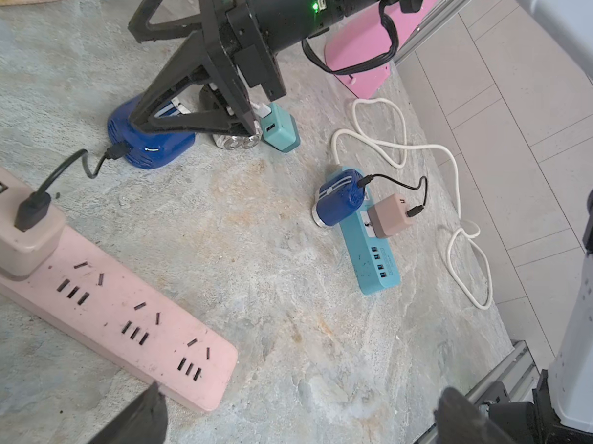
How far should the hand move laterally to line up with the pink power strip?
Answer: left: 137mm
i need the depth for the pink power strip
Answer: 205mm
